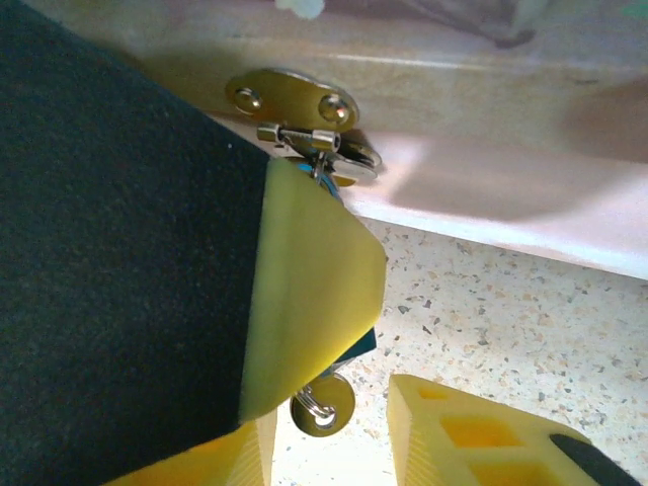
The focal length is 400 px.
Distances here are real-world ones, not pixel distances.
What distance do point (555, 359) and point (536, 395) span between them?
14 millimetres

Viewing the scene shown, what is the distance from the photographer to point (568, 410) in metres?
0.137

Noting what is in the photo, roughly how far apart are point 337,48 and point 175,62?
0.109 feet

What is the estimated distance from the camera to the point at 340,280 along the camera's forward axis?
0.061 m

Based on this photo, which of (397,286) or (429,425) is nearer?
(429,425)

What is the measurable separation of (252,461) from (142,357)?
0.036 metres

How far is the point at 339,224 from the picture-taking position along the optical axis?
0.059 meters

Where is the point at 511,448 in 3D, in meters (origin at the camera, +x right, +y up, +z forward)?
(0.029, -0.031, 0.060)

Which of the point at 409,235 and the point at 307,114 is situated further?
the point at 409,235

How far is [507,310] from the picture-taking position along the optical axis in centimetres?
14.6

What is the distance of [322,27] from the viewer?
58 mm

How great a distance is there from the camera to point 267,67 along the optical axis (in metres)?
0.066

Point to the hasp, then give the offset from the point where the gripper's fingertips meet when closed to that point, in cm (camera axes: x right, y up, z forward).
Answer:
(295, 100), offset (-0.7, 6.1, -2.2)

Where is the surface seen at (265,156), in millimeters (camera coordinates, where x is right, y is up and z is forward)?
(-7, 11, 47)

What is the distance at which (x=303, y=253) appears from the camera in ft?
0.169

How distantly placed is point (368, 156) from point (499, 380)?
0.107 meters

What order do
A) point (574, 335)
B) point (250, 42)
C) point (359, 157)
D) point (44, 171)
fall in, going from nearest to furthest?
point (44, 171) → point (250, 42) → point (359, 157) → point (574, 335)

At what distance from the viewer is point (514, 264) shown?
147 mm
